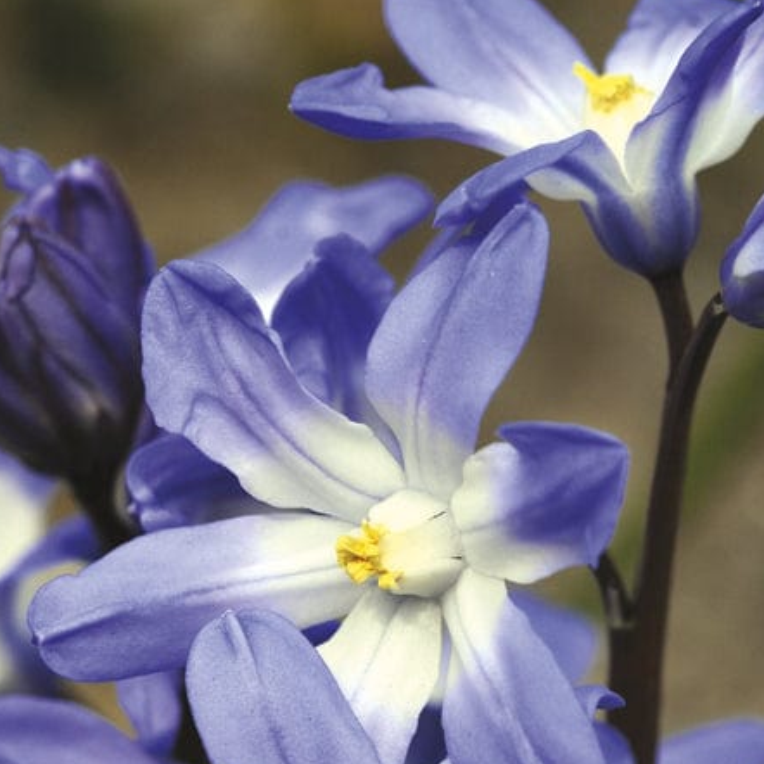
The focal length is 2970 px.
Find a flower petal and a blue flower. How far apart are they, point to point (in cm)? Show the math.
Flower petal: at (185, 593), depth ≈ 16.5 cm
Blue flower: at (372, 522), depth ≈ 17.1 cm
Gap in the image plane ≈ 1.1 cm
Depth gap = 17.1 - 16.5 = 0.6 cm
Total distance = sqrt(gap in the image plane^2 + depth gap^2) = sqrt(1.1^2 + 0.6^2) = 1.3 cm
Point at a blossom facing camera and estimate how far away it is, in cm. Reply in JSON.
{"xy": [628, 94], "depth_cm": 18.1}
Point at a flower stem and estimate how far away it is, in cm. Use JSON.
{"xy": [657, 579], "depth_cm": 17.2}
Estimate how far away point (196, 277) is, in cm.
16.2
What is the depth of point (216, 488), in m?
0.174
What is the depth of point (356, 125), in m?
0.166
